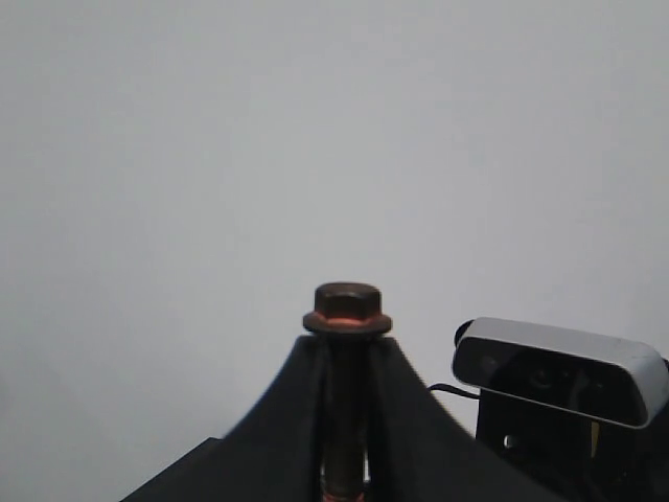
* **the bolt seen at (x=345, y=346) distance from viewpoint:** 105 mm
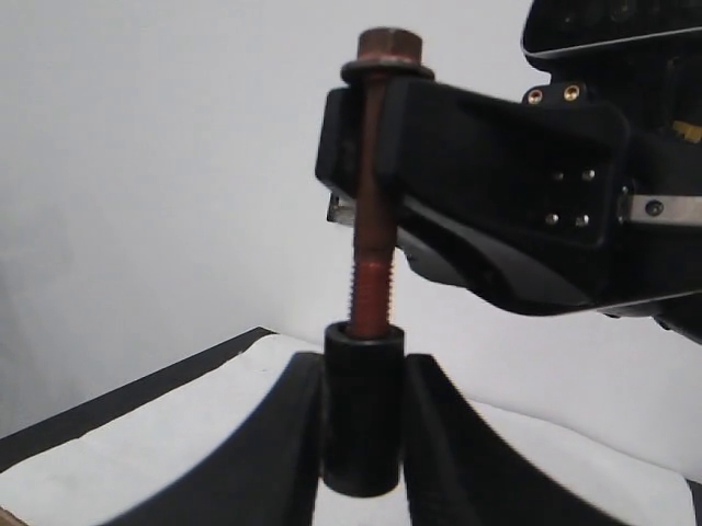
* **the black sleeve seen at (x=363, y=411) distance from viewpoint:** 105 mm
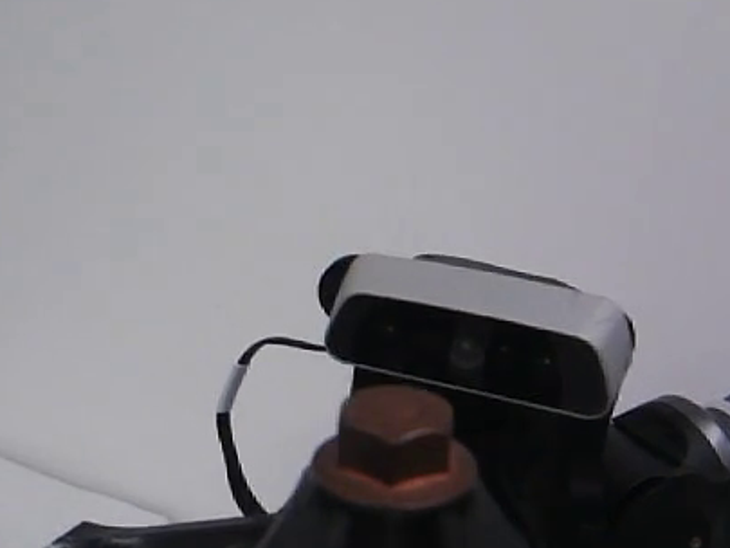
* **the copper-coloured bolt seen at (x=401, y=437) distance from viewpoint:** 99 mm
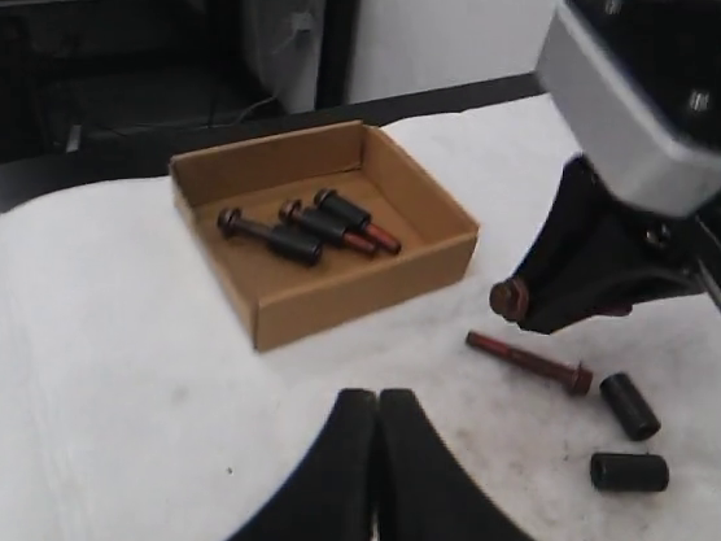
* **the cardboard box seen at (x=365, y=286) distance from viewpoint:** 376 mm
